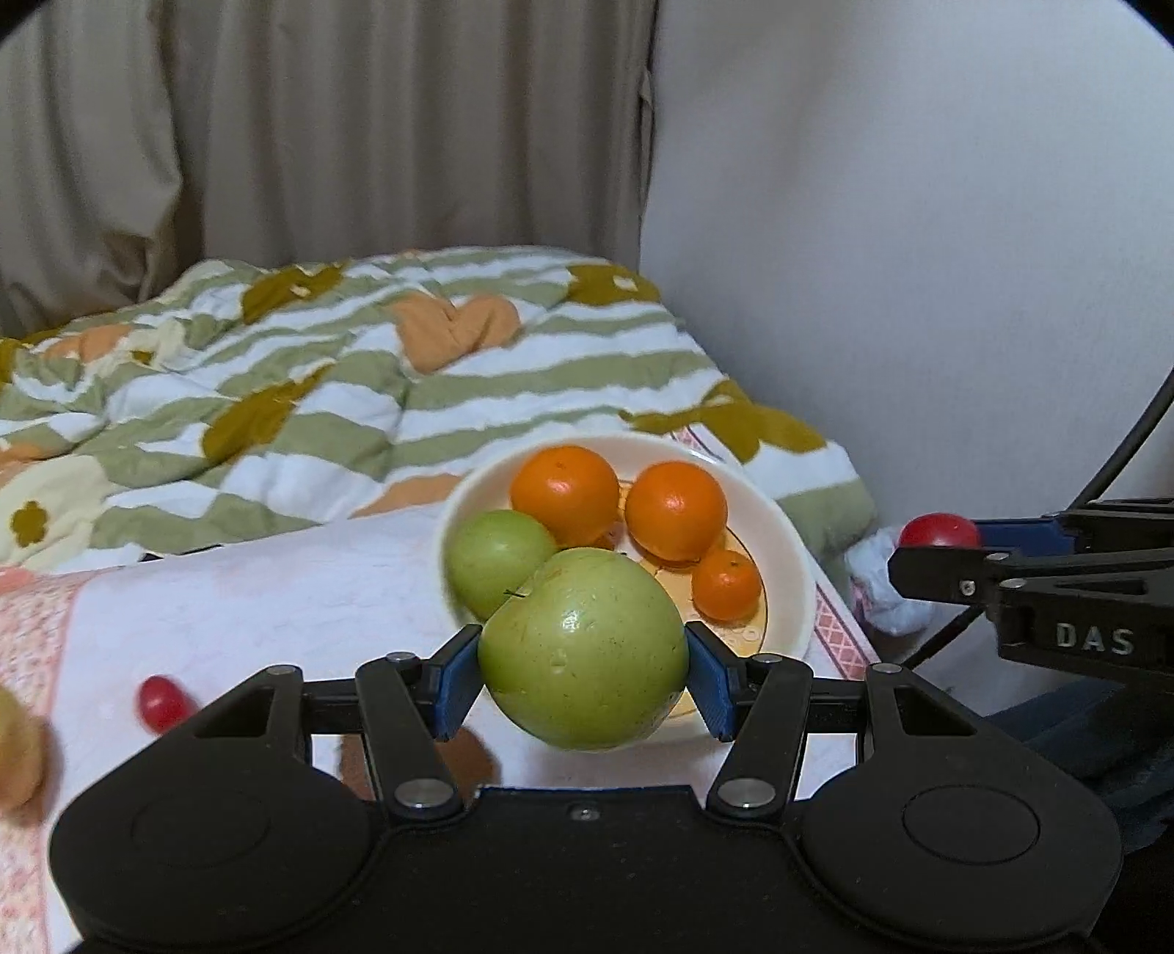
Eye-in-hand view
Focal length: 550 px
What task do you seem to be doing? I seem to be moving fruit into or out of a bowl.
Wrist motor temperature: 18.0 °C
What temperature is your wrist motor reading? My wrist motor is reading 18.0 °C.
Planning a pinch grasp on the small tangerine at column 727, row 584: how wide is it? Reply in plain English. The small tangerine at column 727, row 584 is approximately 3.7cm in width.
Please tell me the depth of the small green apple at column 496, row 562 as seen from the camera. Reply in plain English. Relative to the camera, the small green apple at column 496, row 562 sits at a depth of 24.4cm.
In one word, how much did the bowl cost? Unknown
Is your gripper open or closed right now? Closed around a green fruit
